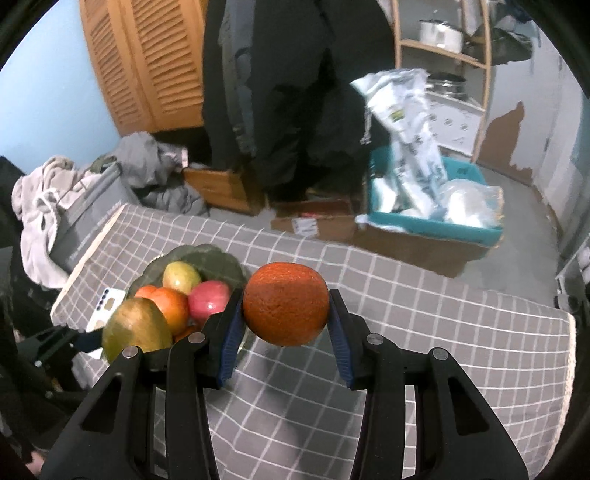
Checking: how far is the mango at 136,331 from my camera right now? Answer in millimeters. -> 131 mm
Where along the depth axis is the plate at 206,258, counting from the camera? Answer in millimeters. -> 360 mm
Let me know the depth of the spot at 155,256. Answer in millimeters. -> 424 mm
